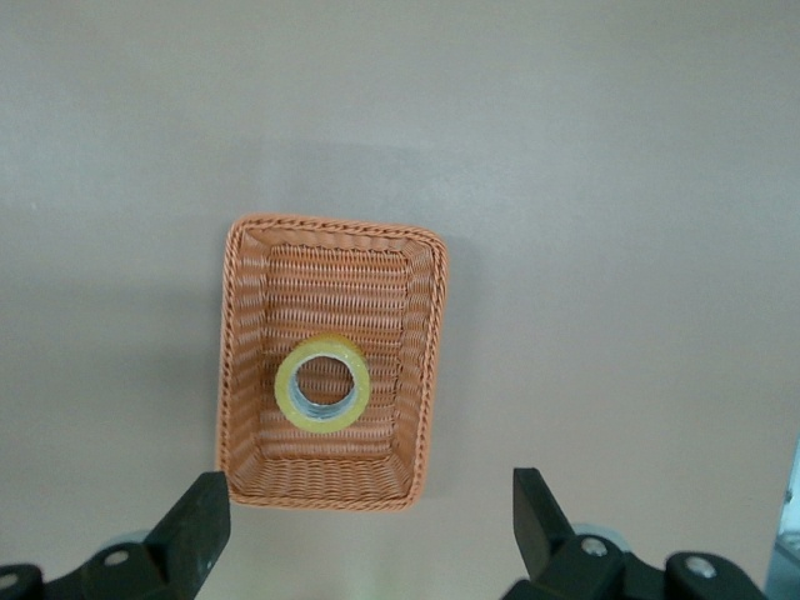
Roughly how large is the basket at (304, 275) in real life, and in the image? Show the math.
Actual size ≈ 33.7 cm
Edges: (322, 507), (338, 220)
Apparent size = sqrt((338 - 322)^2 + (507 - 220)^2) = 287 px
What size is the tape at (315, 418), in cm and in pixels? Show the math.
Actual size ≈ 11.0 cm
Edges: (276, 400), (366, 370)
Apparent size = sqrt((366 - 276)^2 + (400 - 370)^2) = 95 px
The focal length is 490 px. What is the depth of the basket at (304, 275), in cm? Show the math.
Distance from the camera = focal length * actual size / apparent size = 490 * 33.7 / 287 = 57.5 cm
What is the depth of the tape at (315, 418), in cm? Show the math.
Distance from the camera = focal length * actual size / apparent size = 490 * 11.0 / 95 = 56.7 cm
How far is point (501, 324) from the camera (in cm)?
61.6
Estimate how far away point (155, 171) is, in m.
0.561
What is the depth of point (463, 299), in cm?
60.8
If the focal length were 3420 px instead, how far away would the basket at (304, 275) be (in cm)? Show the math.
Distance from the camera = focal length * actual size / apparent size = 3420 * 33.7 / 287 = 401.6 cm
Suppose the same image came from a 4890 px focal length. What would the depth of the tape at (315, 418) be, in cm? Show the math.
Distance from the camera = focal length * actual size / apparent size = 4890 * 11.0 / 95 = 566.2 cm
